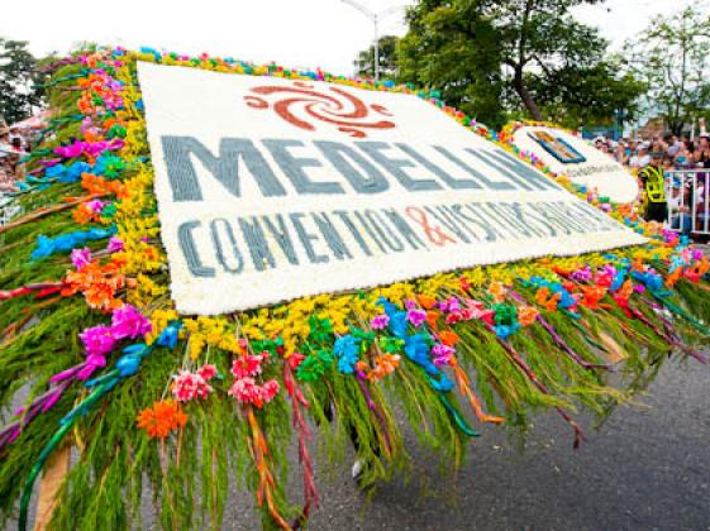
is the orange flower located at [96, 285] closer than 400 centimetres to the camera
Answer: yes
How far back from the lens is the surface at [52, 256]? Round it. Say it as you would aloud.
Answer: one hundred eighty-six centimetres
Quick one: depth of the surface at [158, 177]? Round it. Say it as you would aloud.
Answer: two hundred seven centimetres
Along the viewing direction, how far away is the surface at [501, 335]? Round it. Say it as you would aloud.
Answer: one hundred ninety-four centimetres
what is distance of the surface at [336, 359] to the camera
Round it. Say it as you would aloud.
Answer: one hundred seventy-one centimetres
Please determine how far apart the orange flower located at [96, 285] and the surface at [336, 359] are. Round it. Say it as you would aloud.
Answer: sixty-eight centimetres
